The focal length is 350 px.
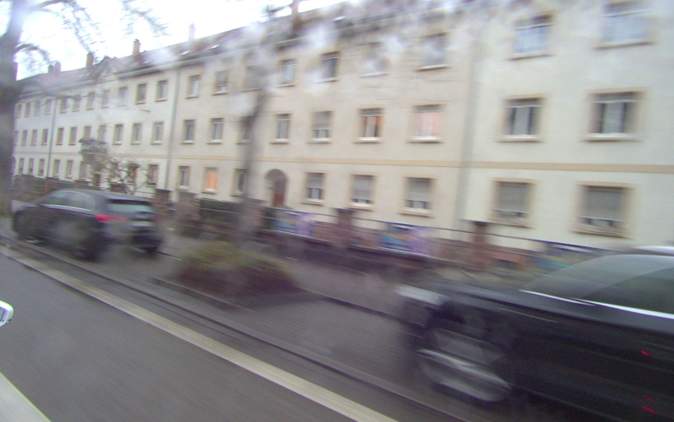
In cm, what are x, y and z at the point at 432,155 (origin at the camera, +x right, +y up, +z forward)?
(394, 260, 1448)

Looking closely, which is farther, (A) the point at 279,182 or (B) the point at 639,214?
(A) the point at 279,182

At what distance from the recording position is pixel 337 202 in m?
16.8

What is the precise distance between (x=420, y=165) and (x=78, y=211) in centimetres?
1181

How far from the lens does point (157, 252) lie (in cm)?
865

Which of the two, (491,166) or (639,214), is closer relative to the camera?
(639,214)

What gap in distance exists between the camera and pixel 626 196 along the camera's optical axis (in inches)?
443

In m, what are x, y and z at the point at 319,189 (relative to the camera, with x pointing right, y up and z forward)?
(-0.94, 1.49, 17.54)

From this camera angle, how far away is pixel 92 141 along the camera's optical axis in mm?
27706

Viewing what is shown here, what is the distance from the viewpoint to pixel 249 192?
6.18 m

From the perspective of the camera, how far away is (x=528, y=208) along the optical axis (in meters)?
12.7

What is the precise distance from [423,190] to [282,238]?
22.9 ft

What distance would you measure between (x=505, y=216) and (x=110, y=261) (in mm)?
12436

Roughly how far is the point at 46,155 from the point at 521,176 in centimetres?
4258

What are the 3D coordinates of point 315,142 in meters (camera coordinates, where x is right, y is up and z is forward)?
(-1.20, 3.83, 17.63)

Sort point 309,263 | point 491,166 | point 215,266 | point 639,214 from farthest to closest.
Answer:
point 491,166
point 639,214
point 309,263
point 215,266

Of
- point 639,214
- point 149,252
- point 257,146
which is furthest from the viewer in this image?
point 639,214

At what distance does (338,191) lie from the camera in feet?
55.0

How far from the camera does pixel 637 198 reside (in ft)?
36.1

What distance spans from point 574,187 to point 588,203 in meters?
0.68

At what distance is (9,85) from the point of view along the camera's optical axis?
37.7 feet

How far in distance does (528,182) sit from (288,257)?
9025 mm

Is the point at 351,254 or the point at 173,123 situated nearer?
the point at 351,254
